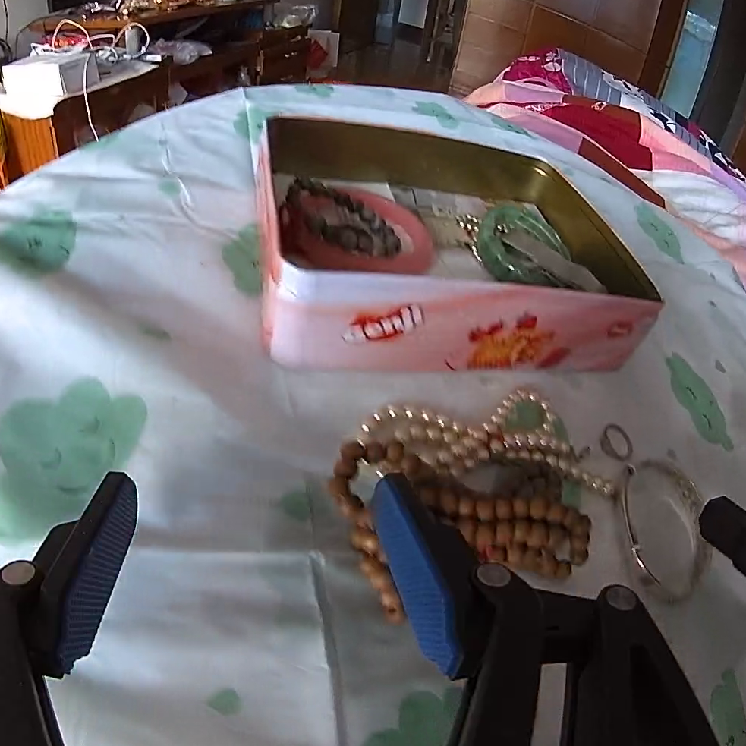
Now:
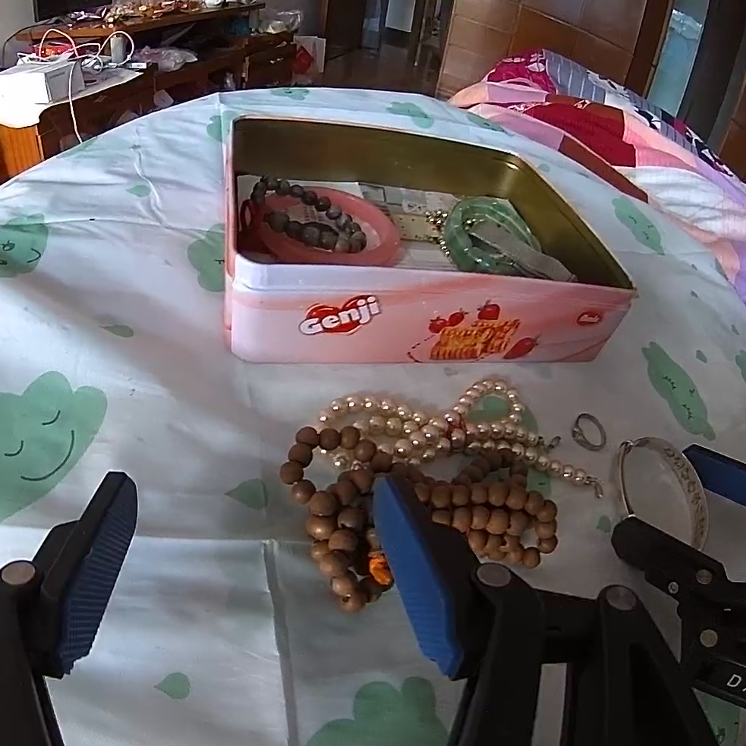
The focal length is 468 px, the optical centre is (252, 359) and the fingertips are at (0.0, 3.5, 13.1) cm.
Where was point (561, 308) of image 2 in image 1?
[593, 319]
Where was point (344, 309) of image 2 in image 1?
[387, 317]
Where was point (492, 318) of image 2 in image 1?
[529, 328]
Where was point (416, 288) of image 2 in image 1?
[456, 298]
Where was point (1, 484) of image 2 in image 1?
[38, 495]
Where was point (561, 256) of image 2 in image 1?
[590, 266]
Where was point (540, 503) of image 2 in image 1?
[576, 517]
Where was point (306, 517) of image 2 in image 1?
[351, 529]
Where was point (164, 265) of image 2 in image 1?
[198, 267]
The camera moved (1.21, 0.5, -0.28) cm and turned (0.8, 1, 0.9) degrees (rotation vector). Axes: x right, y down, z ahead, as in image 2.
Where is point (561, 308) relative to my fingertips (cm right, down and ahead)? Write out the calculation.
Same point in image 1: (593, 319)
Lens distortion: too large to triangulate
Depth by eye ≈ 16.8 cm
Right of the camera ≈ 13.2 cm
Down from the camera ≈ -2.2 cm
Offset = (right, down, depth) − fingertips = (13.2, -2.2, 16.8) − (0.0, 3.5, 13.1) = (13.2, -5.7, 3.7) cm
If I closed now, would that point be between the fingertips? no
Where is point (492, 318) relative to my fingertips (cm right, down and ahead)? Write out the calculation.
Same point in image 1: (529, 328)
Lens distortion: too large to triangulate
Depth by eye ≈ 17.2 cm
Right of the camera ≈ 9.8 cm
Down from the camera ≈ -1.7 cm
Offset = (right, down, depth) − fingertips = (9.8, -1.7, 17.2) − (0.0, 3.5, 13.1) = (9.8, -5.2, 4.1) cm
If I closed now, would that point be between the fingertips? no
